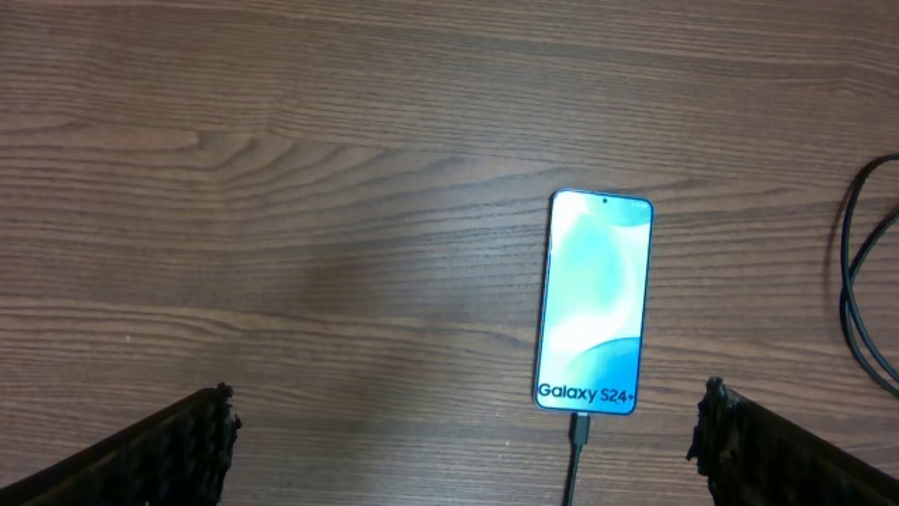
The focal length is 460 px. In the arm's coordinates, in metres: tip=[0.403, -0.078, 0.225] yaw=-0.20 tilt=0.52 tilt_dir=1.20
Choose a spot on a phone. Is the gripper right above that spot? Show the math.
Phone: pixel (597, 301)
Spot straight below the gripper: (417, 318)
Error right in the picture ~ 0.128 m
Error up in the picture ~ 0.013 m
Picture right, in the arm's axes = (cos(yaw), sin(yaw)) = (cos(-0.20), sin(-0.20)) = (0.980, -0.199)
Picture up, in the arm's axes = (-sin(yaw), cos(yaw)) = (0.199, 0.980)
Move = error right * picture right + error up * picture up = 0.128 * (0.980, -0.199) + 0.013 * (0.199, 0.980) = (0.128, -0.013) m
Target = tip + move = (0.403, -0.078) + (0.128, -0.013) = (0.531, -0.091) m
Distance to move = sqrt(0.128**2 + (-0.013)**2) = 0.129 m
Lined up (within 0.02 m)? 0.129 >= 0.02, so no
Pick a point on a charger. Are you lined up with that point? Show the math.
Charger: pixel (576, 439)
Spot straight below the gripper: (417, 318)
Error right in the picture ~ 0.113 m
Error up in the picture ~ -0.086 m
Picture right, in the arm's axes = (cos(yaw), sin(yaw)) = (cos(-0.20), sin(-0.20)) = (0.980, -0.199)
Picture up, in the arm's axes = (-sin(yaw), cos(yaw)) = (0.199, 0.980)
Move = error right * picture right + error up * picture up = 0.113 * (0.980, -0.199) + (-0.086) * (0.199, 0.980) = (0.094, -0.107) m
Target = tip + move = (0.403, -0.078) + (0.094, -0.107) = (0.497, -0.185) m
Distance to move = sqrt(0.094**2 + (-0.107)**2) = 0.142 m
Lined up (within 0.02 m)? 0.142 >= 0.02, so no
